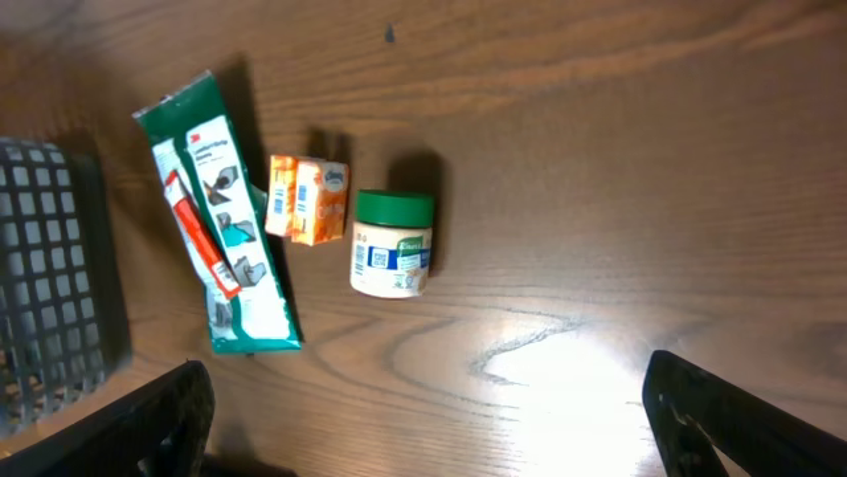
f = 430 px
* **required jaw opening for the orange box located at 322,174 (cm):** 4.8
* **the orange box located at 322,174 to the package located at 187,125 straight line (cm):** 18.9
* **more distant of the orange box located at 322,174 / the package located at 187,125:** package
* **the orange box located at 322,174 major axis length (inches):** 2.9
